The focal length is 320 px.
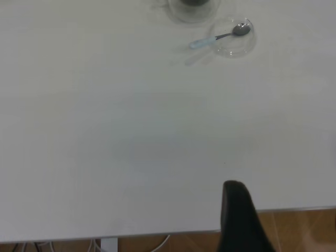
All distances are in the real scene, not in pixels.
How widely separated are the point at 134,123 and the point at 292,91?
26.8 cm

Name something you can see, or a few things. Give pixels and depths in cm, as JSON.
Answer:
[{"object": "spoon", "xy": [217, 38], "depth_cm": 58.6}]

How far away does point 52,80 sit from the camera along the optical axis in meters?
0.544

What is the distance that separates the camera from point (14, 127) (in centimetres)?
50.6

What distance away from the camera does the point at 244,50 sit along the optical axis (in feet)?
1.895

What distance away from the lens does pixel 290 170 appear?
0.483m

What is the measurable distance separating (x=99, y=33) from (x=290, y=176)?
16.01 inches

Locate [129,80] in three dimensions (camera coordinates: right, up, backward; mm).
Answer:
(-72, 85, -548)

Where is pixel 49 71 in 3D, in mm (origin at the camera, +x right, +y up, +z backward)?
(-208, 99, -552)

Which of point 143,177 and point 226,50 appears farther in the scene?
point 226,50

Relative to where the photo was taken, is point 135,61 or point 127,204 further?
point 135,61

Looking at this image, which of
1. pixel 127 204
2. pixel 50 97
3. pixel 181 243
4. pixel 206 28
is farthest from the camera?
pixel 181 243

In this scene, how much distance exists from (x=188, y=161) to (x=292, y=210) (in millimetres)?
163

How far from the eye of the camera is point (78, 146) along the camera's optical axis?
0.495 meters

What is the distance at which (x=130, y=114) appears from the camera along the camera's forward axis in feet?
1.704

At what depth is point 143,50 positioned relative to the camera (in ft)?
1.885

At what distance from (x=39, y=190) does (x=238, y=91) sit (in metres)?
0.345

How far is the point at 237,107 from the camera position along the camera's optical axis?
527 millimetres
